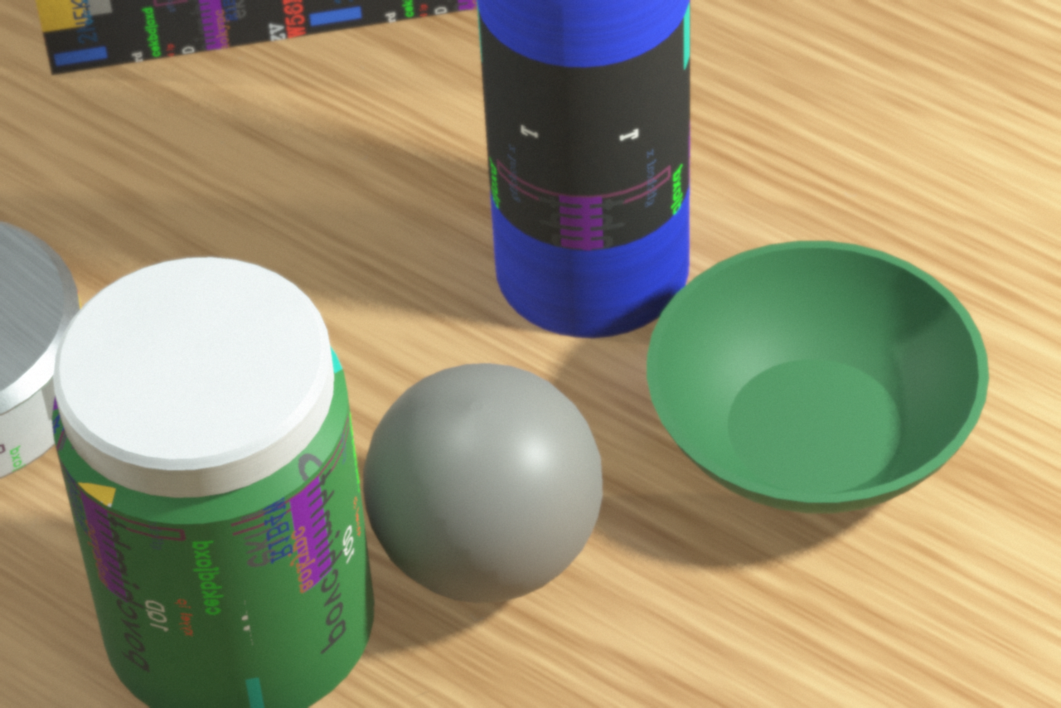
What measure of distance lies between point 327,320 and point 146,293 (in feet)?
0.504

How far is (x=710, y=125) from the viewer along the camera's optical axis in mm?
1010

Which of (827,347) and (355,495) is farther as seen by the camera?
(827,347)

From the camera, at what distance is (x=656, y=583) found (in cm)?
89.5

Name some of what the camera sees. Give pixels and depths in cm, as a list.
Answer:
- bowl (817, 375): 93.7 cm
- jar (214, 487): 78.5 cm

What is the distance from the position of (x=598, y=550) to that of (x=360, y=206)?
6.08 inches

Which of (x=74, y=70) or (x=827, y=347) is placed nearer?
(x=827, y=347)

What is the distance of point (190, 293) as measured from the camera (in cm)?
81.4

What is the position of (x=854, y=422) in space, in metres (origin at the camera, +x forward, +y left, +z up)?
(0.925, -0.095, -0.020)

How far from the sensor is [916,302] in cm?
92.8

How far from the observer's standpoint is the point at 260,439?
0.782 metres

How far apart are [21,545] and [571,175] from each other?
0.191 metres

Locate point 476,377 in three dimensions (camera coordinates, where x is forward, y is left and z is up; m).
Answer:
(0.863, 0.015, -0.006)

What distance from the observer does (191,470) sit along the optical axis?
77.9 cm

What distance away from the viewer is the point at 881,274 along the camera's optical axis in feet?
3.058

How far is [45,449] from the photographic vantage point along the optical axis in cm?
92.7

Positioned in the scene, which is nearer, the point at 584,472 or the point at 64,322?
the point at 584,472

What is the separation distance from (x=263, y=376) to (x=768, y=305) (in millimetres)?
201
